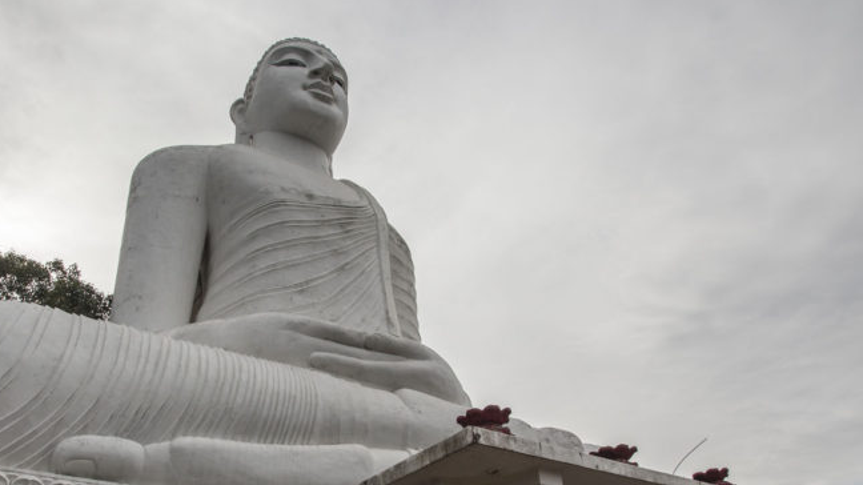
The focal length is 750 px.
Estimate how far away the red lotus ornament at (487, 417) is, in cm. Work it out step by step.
Endpoints: (457, 416), (509, 423)
Real size ≈ 26.2 cm
Apparent size = √((509 − 457)² + (423 − 416)²) = 52 px
Distance = focal length × real size / apparent size = 750 × 26.2 / 52 = 377.9 cm
